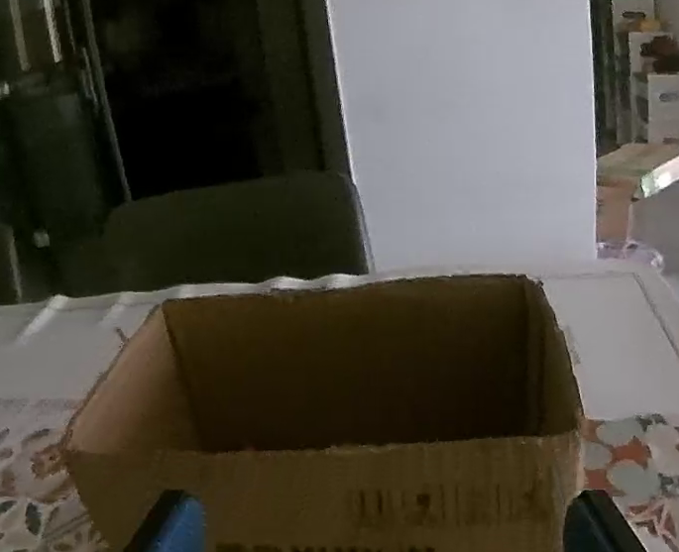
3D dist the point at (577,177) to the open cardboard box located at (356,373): 3.9 ft.
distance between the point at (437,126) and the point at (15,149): 4.3 ft.
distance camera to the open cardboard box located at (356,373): 1.2 ft.
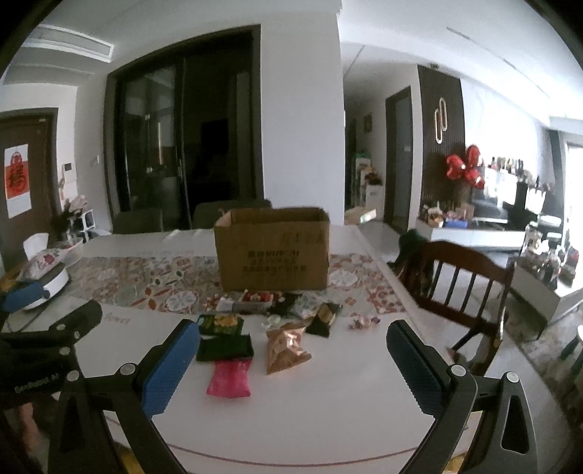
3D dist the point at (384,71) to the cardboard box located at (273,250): 10.4 ft.
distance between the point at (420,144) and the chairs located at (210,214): 8.0 ft.
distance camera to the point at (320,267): 1.5 ft.
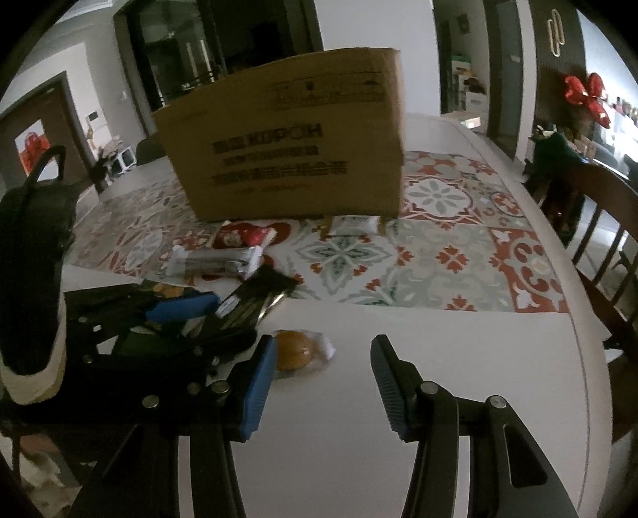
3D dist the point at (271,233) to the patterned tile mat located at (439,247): 0.5 ft.
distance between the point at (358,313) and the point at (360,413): 0.2 ft.
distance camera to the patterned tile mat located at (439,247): 0.6 ft.
